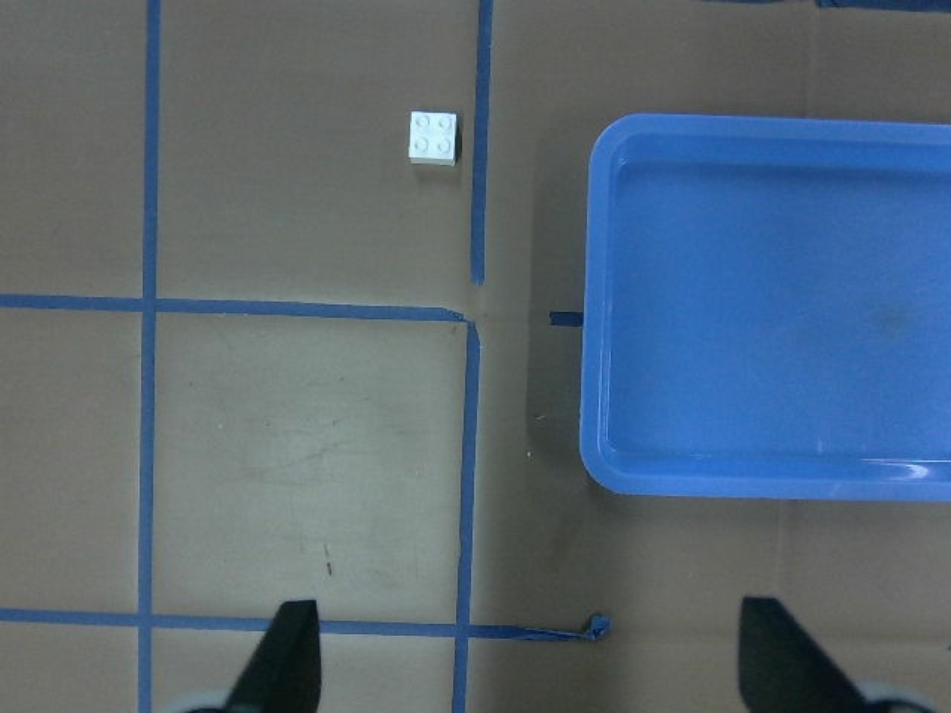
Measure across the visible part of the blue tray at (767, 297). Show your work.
Actual size ≈ 26.4 cm
Opposite edges: (764, 497), (774, 119)
Size in pixels = √((774 − 764)² + (497 − 119)²) = 378 px
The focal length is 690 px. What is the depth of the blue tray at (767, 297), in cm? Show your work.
Depth = focal length × actual size ÷ size in pixels = 690 × 26.4 ÷ 378 = 48.2 cm
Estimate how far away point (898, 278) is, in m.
0.511
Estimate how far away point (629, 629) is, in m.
0.526
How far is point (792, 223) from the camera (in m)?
0.509
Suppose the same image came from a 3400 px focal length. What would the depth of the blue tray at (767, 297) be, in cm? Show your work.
Depth = focal length × actual size ÷ size in pixels = 3400 × 26.4 ÷ 378 = 237.5 cm
